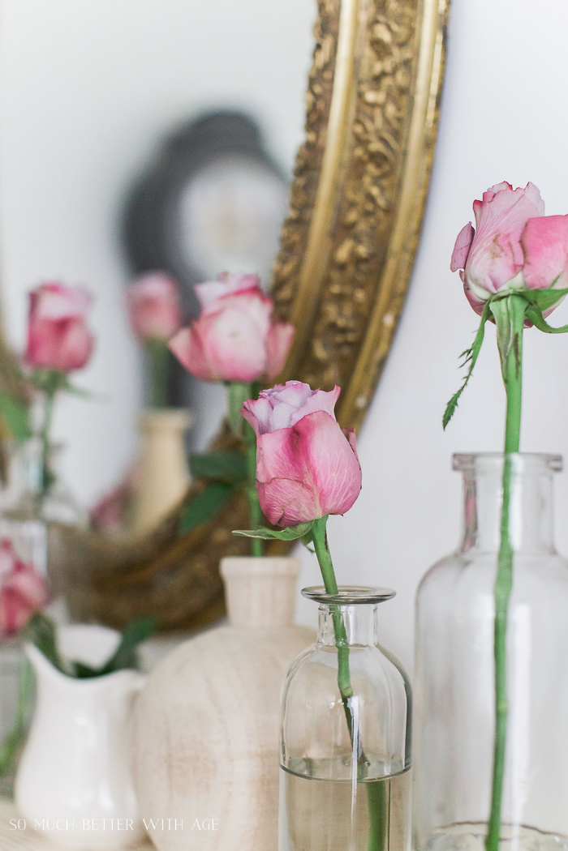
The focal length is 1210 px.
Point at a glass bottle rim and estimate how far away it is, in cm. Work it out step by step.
Position in the image: (498, 460)
Endpoints: (451, 460), (562, 461)
Span in pixels = sqrt((562 - 451)^2 + (461 - 460)^2) = 111 px
Real span ≈ 4.1 cm
Distance = focal length * real span / span in pixels = 1210 * 4.1 / 111 = 44.7 cm
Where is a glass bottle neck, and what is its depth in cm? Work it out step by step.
Position in the image: (519, 501)
Endpoints: (491, 454), (527, 554)
Span in pixels = sqrt((527 - 491)^2 + (554 - 454)^2) = 106 px
Real span ≈ 4.0 cm
Distance = focal length * real span / span in pixels = 1210 * 4.0 / 106 = 45.7 cm
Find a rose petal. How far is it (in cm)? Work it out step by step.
Position in the image: (499, 237)
Endpoints: (478, 298), (517, 189)
Span in pixels = sqrt((517 - 478)^2 + (298 - 189)^2) = 116 px
Real span ≈ 4.1 cm
Distance = focal length * real span / span in pixels = 1210 * 4.1 / 116 = 42.8 cm
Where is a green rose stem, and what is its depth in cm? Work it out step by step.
Position in the image: (251, 449)
Endpoints: (237, 381), (259, 557)
Span in pixels = sqrt((259 - 237)^2 + (557 - 381)^2) = 177 px
Real span ≈ 8.6 cm
Distance = focal length * real span / span in pixels = 1210 * 8.6 / 177 = 58.8 cm
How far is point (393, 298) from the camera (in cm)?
59.6
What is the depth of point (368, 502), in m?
0.610
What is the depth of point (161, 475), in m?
0.792
